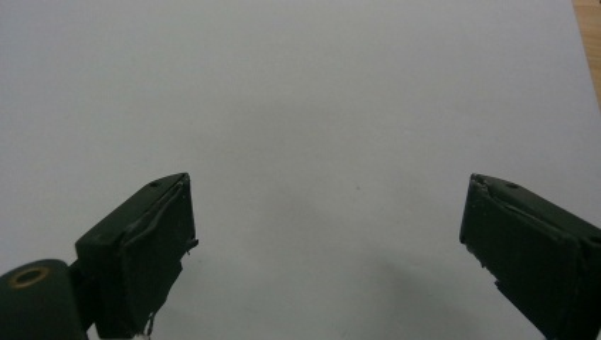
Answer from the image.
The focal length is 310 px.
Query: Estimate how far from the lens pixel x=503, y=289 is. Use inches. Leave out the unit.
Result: 3.1
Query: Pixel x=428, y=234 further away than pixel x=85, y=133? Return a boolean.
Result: false
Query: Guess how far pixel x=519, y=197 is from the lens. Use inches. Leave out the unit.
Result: 3.0
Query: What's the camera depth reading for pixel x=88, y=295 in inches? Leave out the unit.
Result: 2.4
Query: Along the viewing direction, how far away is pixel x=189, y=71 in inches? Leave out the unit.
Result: 6.9
